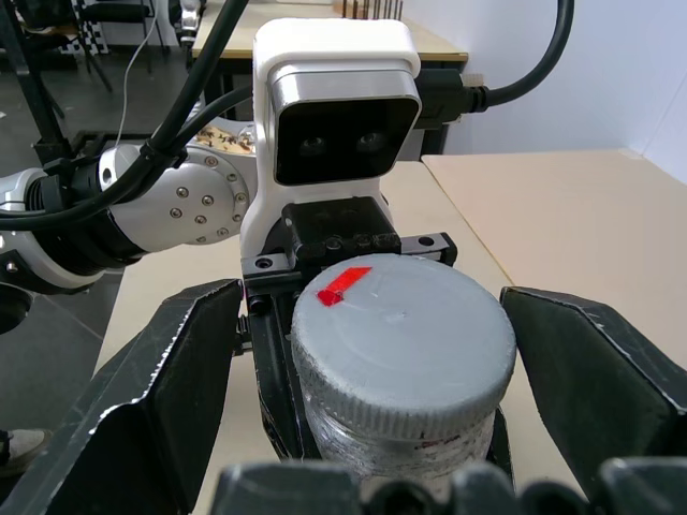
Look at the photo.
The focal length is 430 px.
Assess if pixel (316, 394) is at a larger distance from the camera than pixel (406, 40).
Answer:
no
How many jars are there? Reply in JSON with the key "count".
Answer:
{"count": 1}
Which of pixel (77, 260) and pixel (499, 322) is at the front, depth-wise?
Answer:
pixel (499, 322)
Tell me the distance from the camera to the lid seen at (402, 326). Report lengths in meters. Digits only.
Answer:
0.085
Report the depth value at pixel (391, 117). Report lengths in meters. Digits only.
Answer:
0.115
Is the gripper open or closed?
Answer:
The gripper looks open, with its dark jaws spread wide apart.
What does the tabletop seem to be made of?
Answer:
The tabletop seems to be made of pale wood or laminate.
